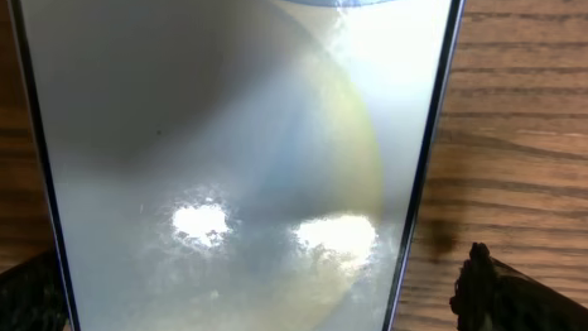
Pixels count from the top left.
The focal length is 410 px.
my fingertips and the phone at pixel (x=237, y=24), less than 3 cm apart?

No.

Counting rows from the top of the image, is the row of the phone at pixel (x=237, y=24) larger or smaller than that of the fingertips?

Smaller.

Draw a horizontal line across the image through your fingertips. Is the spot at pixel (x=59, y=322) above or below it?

Below.

